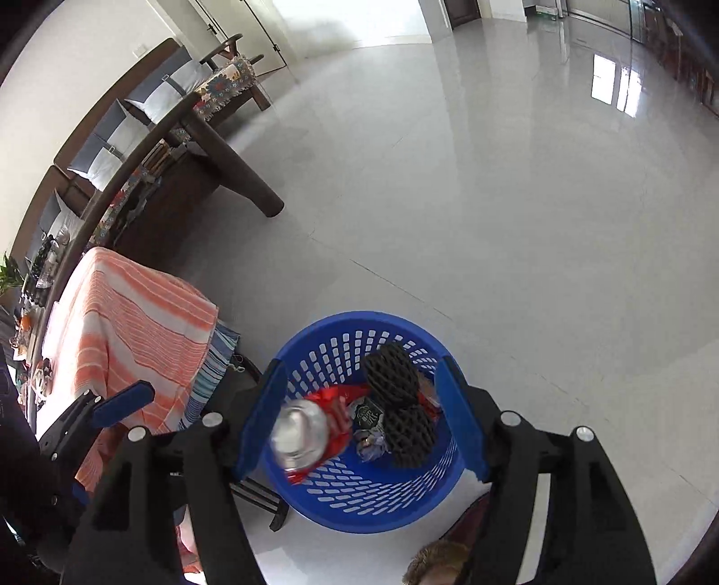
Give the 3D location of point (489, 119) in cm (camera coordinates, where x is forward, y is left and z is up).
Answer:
(73.9, -45.7, 62.1)

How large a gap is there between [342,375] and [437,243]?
37.4 cm

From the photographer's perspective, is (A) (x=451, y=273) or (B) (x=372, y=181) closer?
(A) (x=451, y=273)

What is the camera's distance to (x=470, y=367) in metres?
0.477

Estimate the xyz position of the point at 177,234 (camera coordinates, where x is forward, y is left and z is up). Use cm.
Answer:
(87.2, 68.8, 24.2)

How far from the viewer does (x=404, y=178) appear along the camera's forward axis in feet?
2.397

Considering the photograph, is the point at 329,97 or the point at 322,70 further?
the point at 322,70

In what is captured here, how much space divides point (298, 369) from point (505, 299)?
0.413 m

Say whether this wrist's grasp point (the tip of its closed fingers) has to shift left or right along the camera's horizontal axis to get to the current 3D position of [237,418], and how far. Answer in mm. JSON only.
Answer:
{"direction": "left", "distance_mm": 41}

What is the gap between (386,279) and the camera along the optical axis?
0.616 metres

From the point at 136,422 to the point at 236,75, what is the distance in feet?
5.897

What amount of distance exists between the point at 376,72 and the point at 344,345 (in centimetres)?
158.5

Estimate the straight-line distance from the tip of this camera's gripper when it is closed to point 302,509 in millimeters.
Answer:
233

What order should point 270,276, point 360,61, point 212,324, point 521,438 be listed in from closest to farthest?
point 521,438
point 212,324
point 270,276
point 360,61

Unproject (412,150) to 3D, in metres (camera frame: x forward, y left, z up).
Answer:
(0.777, -0.170, 0.465)

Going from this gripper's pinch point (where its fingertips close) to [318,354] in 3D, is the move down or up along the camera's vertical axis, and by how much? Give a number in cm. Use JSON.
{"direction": "down", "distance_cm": 4.0}

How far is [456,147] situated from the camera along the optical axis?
72.4cm

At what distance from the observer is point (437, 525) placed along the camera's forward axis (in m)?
0.366

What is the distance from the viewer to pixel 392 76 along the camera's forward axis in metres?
1.107

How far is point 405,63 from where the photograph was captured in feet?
3.792

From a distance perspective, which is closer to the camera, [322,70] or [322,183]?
[322,183]

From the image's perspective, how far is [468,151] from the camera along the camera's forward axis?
2.305 feet

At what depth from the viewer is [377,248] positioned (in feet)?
2.165

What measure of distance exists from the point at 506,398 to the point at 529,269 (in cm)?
27.1

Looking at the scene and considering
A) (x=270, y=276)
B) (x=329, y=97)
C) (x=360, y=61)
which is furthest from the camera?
(x=360, y=61)

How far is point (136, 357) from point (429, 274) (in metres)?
0.560

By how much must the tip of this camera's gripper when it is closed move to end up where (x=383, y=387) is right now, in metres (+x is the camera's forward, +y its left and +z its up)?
(0.200, -0.030, -0.074)
